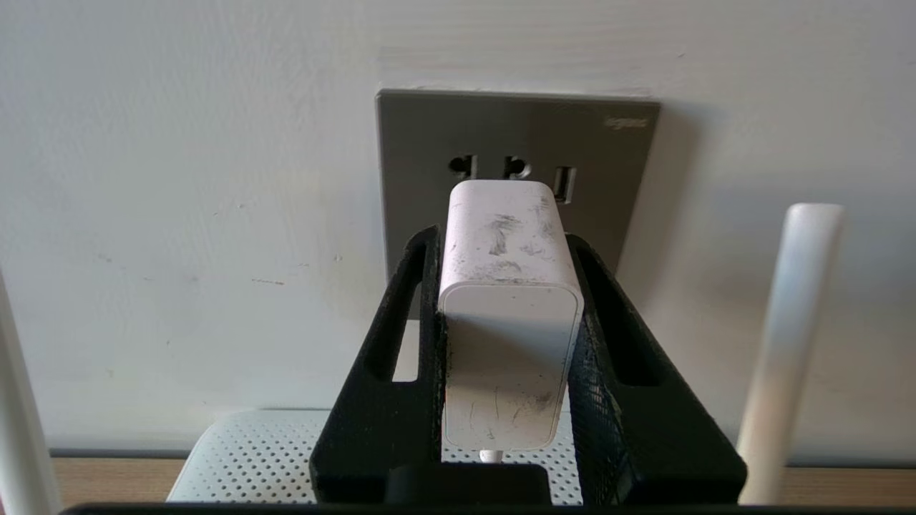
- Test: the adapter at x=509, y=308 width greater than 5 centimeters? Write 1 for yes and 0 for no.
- 0
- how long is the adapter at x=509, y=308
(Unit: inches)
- 2.7 inches
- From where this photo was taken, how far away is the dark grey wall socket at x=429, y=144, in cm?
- 15.0 centimeters
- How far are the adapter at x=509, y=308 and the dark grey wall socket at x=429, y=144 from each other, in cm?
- 7.6 centimeters
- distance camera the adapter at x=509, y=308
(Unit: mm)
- 94 millimeters
